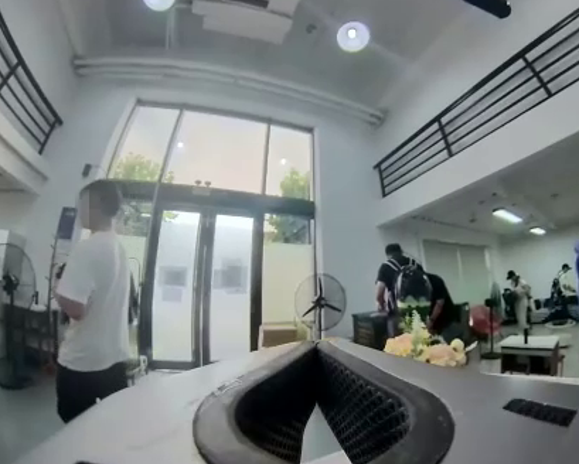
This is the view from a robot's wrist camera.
| depth reading for the spot at pixel (273, 265) | 334 centimeters. |
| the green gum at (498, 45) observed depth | Not in frame. |
| depth reading for the standing fan at (322, 299) | 279 centimeters. |
| the spot at pixel (214, 84) distance from lens | 338 centimeters. |
